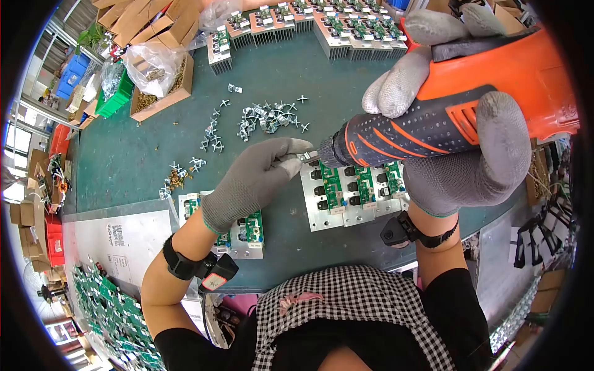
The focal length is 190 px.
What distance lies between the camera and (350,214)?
0.990 ft

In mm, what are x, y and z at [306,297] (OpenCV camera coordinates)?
(17, 156, 214)

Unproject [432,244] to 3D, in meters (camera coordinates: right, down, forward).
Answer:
(0.175, 0.084, 0.183)

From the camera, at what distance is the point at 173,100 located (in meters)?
0.395

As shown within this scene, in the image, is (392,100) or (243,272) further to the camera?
(243,272)

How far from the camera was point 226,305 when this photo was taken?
689 mm

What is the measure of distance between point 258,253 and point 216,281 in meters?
0.097

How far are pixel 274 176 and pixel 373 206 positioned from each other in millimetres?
171

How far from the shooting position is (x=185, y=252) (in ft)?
0.609

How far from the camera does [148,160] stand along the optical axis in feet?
1.308

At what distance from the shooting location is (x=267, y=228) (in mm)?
354

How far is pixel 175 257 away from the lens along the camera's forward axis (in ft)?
0.593

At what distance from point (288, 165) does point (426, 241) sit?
0.662ft

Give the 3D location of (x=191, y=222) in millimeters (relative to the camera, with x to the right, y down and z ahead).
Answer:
(-114, 50, 187)

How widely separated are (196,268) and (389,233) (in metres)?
0.247

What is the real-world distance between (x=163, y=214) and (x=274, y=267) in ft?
0.944

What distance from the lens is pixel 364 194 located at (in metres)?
0.294

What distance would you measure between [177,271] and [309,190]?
0.757 feet

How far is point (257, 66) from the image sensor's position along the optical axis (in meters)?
0.405
